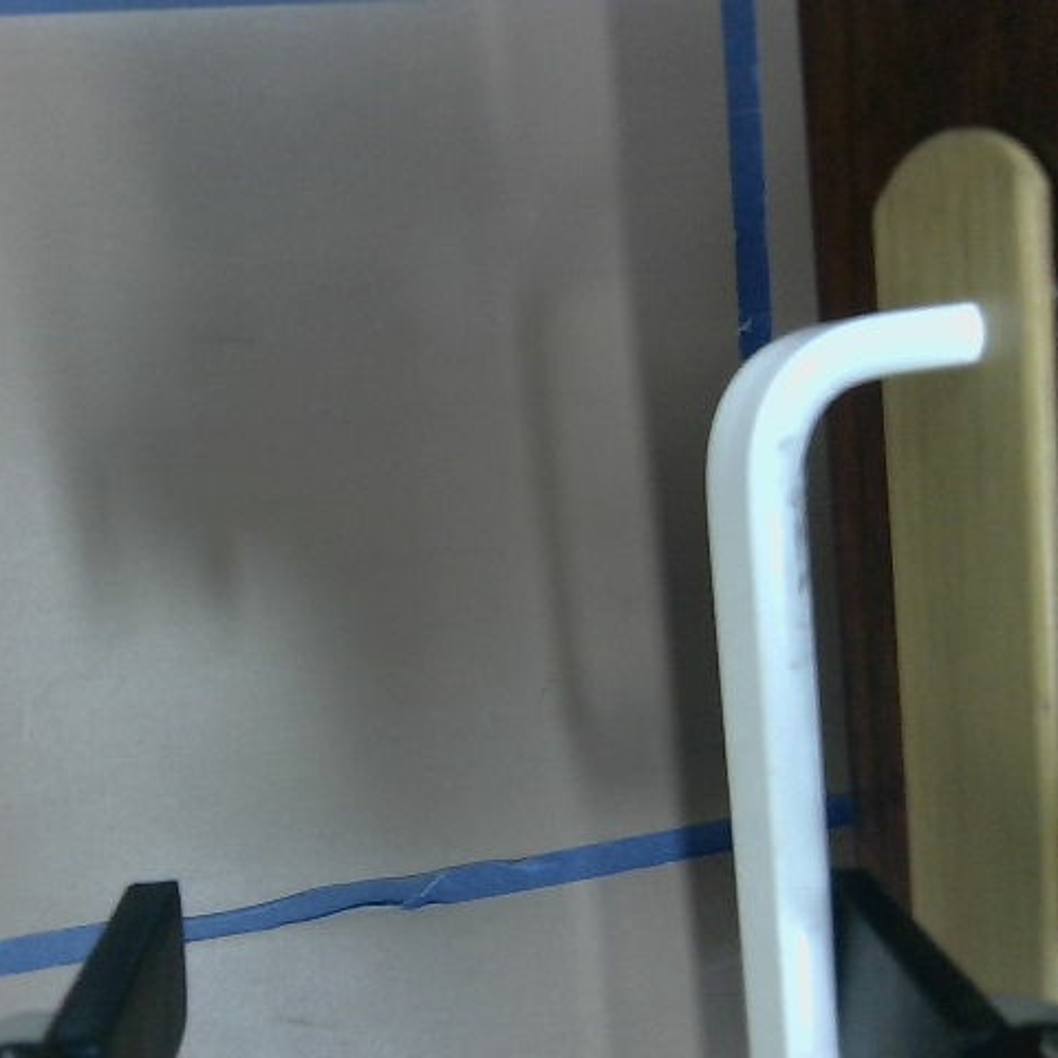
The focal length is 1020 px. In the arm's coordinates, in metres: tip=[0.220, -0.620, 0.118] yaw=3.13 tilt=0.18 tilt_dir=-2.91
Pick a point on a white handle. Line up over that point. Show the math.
White handle: pixel (787, 384)
Spot straight below the gripper: (381, 714)
Error right in the image: about 0.040 m
Error up in the image: about 0.078 m
Image right, in the arm's axes = (cos(yaw), sin(yaw)) = (cos(3.13), sin(3.13)) = (-1.000, 0.012)
Image up, in the arm's axes = (-sin(yaw), cos(yaw)) = (-0.012, -1.000)
Move = error right * image right + error up * image up = 0.040 * (-1.000, 0.012) + 0.078 * (-0.012, -1.000) = (-0.041, -0.078) m
Target = tip + move = (0.220, -0.620) + (-0.041, -0.078) = (0.179, -0.698) m
Length of the move = sqrt((-0.041)^2 + (-0.078)^2) = 0.088 m
Lined up to begin with (within 0.02 m)? 0.088 >= 0.02, so no
